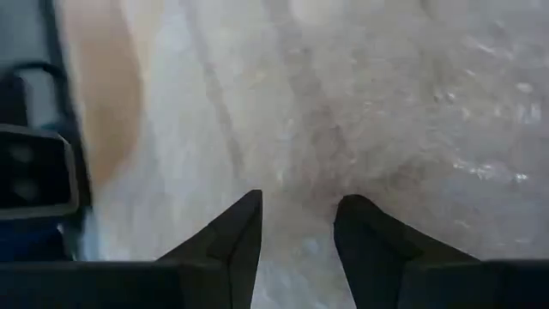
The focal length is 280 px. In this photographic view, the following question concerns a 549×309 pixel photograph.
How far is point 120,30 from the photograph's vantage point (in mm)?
176

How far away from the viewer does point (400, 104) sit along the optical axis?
11.1 centimetres

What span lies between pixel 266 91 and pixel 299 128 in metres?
0.025

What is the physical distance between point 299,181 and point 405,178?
0.137 ft

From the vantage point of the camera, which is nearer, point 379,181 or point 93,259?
point 379,181

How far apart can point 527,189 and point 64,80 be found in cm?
25.3

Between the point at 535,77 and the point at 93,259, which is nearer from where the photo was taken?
the point at 535,77

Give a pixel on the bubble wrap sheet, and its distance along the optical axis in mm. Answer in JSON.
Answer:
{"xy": [386, 103], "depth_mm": 113}

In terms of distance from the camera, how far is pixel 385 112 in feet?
0.368

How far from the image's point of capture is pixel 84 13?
19.2 centimetres

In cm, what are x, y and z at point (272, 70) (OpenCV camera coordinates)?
(-0.2, -4.1, 13.3)

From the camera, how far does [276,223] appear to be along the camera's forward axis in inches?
4.78

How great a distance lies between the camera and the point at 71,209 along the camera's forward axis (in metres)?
0.144

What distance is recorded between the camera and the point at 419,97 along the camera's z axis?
0.108 meters

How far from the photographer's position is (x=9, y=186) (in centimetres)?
12.4

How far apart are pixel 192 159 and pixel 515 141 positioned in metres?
0.134

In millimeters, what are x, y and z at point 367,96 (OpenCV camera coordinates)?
(38, -25, 116)
